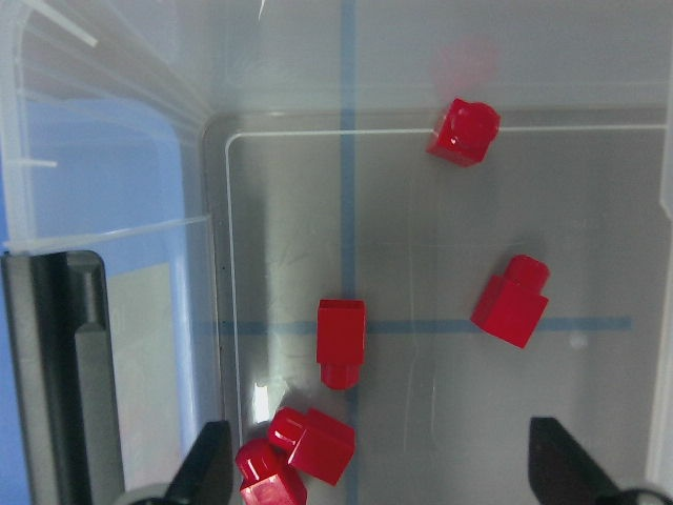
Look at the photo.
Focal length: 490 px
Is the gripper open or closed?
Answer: The gripper is open, with a wide gap between its two dark fingertips.
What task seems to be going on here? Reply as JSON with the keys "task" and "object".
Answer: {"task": "picking objects from a bin", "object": "red block"}
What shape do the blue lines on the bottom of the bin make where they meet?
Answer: A cross
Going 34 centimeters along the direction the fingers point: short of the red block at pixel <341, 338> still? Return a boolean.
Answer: False
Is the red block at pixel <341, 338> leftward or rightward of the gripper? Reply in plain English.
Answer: Relative to my fingers, the red block at pixel <341, 338> is on my left.
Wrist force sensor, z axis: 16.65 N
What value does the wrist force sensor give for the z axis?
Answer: 16.65 N
